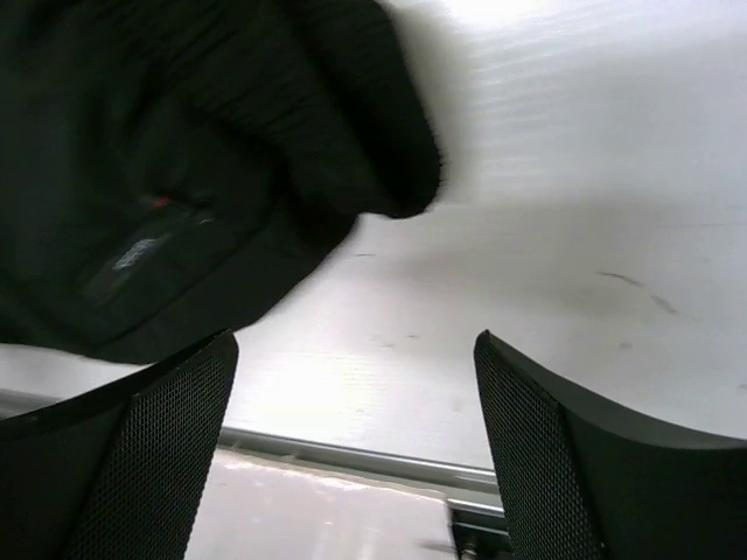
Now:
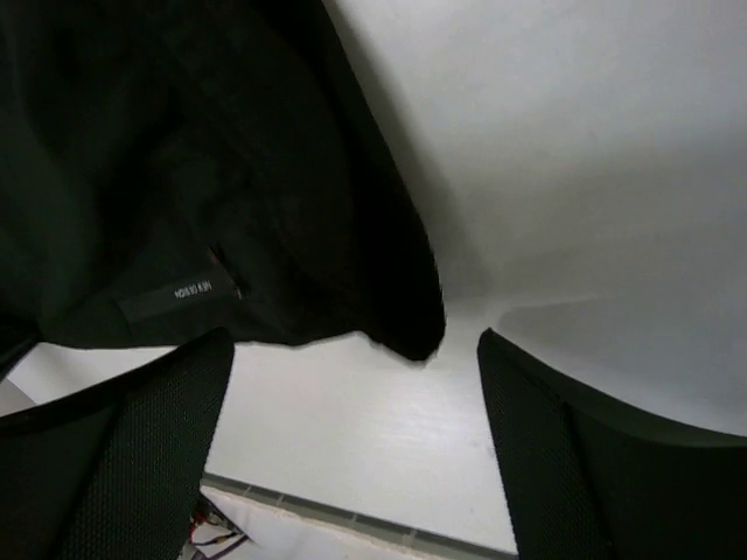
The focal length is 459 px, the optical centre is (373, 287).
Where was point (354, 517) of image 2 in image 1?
[240, 437]
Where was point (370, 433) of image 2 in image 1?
[282, 331]
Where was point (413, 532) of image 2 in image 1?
[298, 446]
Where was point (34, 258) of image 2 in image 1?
out of view
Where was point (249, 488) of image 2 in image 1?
hidden
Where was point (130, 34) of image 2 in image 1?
out of view
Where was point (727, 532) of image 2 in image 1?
on the gripper
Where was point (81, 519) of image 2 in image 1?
on the gripper
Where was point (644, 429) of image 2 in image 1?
on the gripper
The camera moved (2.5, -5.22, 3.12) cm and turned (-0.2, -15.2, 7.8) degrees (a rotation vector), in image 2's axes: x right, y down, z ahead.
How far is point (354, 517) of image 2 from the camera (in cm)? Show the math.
Same point in image 1: (240, 437)
Lens distortion: small
Without the rotation = (240, 437) rotated by (0.2, 15.2, -7.8) degrees = (385, 438)
Parallax in y = 438 - 517 = -79 px
Pixels from centre = 438 - 287 = 151 px
Depth = (focal length · move down - pixels from centre · move ahead) / parallax = (459 · (-5.22) - 151 · 3.12) / (-79) = (-2395.98 - 471.12) / (-79) = -2867.1 / (-79) = 36.3 cm
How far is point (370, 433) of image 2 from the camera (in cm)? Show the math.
Same point in image 1: (282, 331)
Lens distortion: small
Without the rotation = (282, 331) rotated by (0.2, 15.2, -7.8) degrees = (411, 332)
Parallax in y = 332 - 433 = -101 px
Pixels from centre = 332 - 287 = 45 px
Depth = (focal length · move down - pixels from centre · move ahead) / parallax = (459 · (-5.22) - 45 · 3.12) / (-101) = (-2395.98 - 140.4) / (-101) = -2536.38 / (-101) = 25.1 cm
